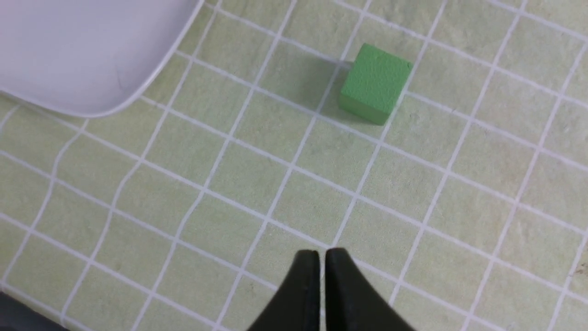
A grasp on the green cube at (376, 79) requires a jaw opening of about 1.4 inches.
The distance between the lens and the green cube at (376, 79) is 10.3 inches.
